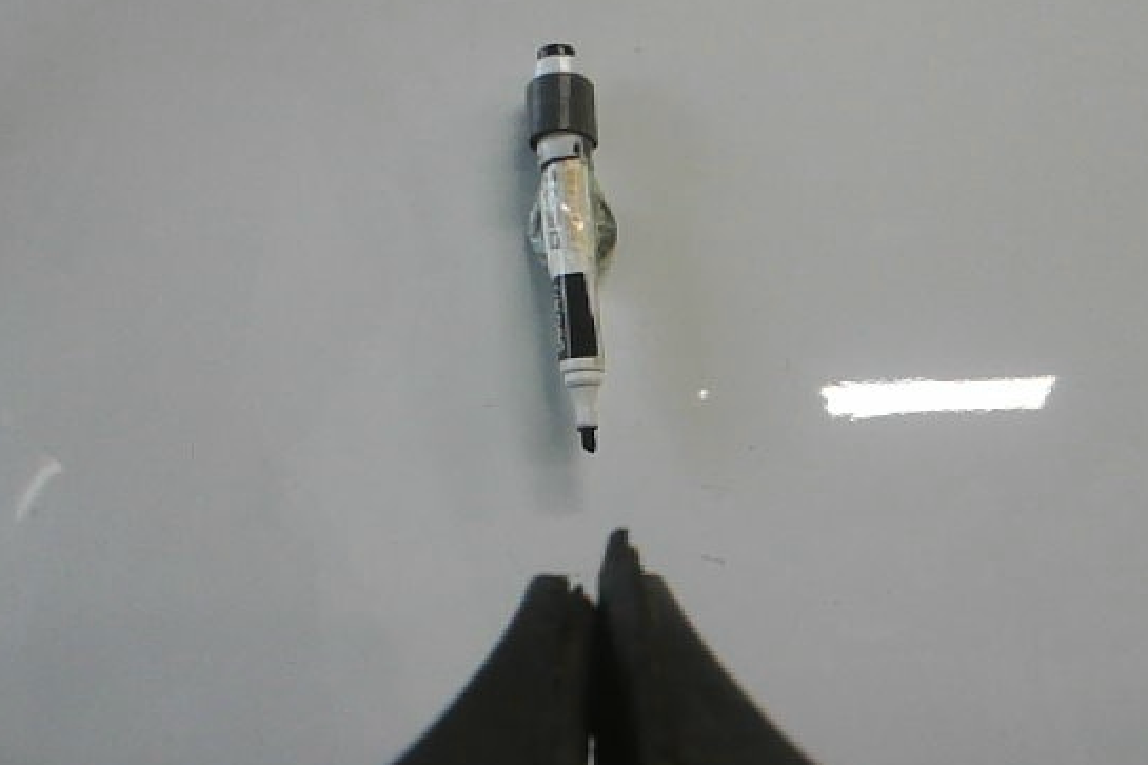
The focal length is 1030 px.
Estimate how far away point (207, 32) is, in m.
0.378
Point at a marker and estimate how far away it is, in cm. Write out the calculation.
Position in the image: (574, 232)
Edge pixels: (569, 46), (576, 424)
Apparent size = sqrt((576 - 569)**2 + (424 - 46)**2) = 378 px
Physical size ~ 12.7 cm
Distance = focal length * physical size / apparent size = 1030 * 12.7 / 378 = 34.6 cm
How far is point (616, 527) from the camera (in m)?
0.356
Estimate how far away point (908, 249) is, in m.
0.361
